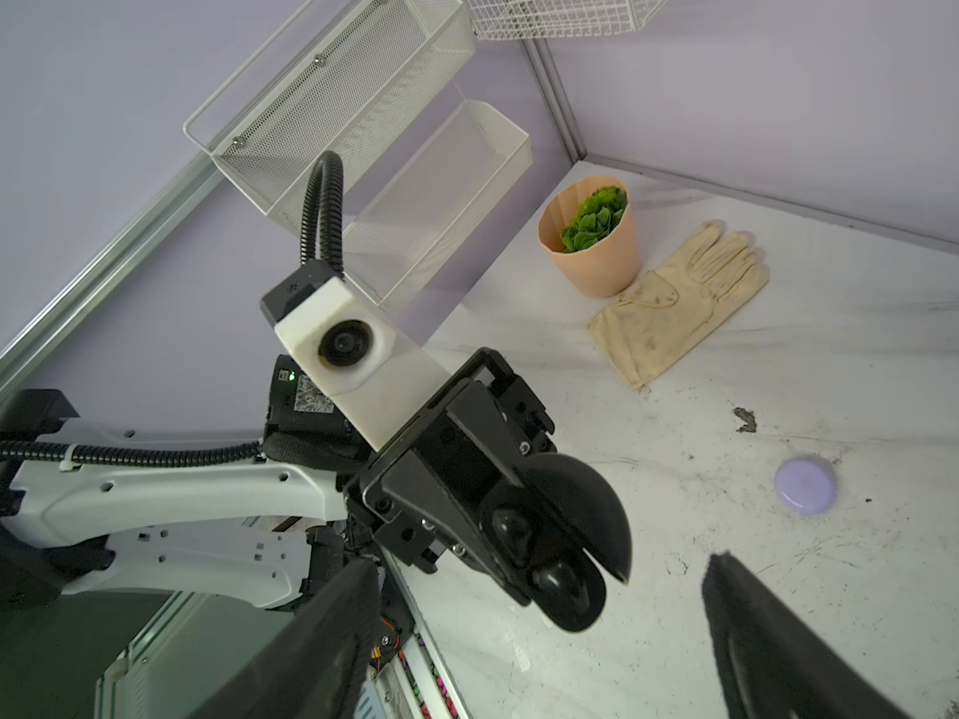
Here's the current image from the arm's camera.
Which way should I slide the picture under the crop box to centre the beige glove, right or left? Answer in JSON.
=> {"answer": "left"}
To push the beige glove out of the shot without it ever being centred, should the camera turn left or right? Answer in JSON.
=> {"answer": "left"}
